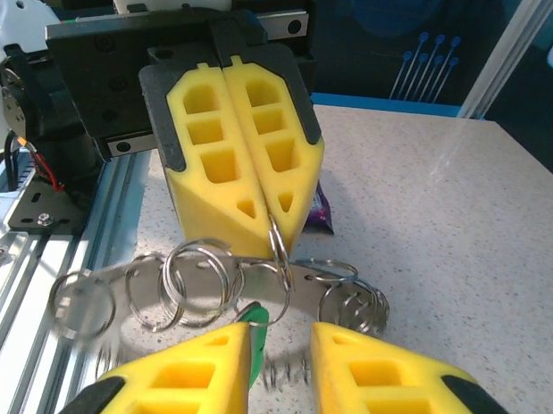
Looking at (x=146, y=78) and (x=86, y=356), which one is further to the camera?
(x=86, y=356)

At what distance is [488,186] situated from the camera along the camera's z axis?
1.873 feet

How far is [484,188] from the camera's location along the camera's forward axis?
0.565 meters

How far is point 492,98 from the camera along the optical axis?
2.549 feet

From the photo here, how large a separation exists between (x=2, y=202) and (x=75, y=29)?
1.180 feet

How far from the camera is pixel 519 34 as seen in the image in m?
0.688

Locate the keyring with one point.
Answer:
[286, 287]

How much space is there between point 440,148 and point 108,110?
2.056 ft

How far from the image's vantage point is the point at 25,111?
0.316 metres

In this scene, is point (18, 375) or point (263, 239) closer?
point (263, 239)

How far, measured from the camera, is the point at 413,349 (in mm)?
335

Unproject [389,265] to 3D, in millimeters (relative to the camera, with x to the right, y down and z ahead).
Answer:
(132, 69, 408)

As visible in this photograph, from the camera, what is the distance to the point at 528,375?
13.20 inches

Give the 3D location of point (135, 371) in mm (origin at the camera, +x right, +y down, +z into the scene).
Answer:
(-27, 31, 66)

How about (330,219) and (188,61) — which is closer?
(188,61)

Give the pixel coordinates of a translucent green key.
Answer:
(253,316)

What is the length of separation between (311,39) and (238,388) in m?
0.139

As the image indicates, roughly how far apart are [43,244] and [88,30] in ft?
1.025

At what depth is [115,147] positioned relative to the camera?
15.4 cm
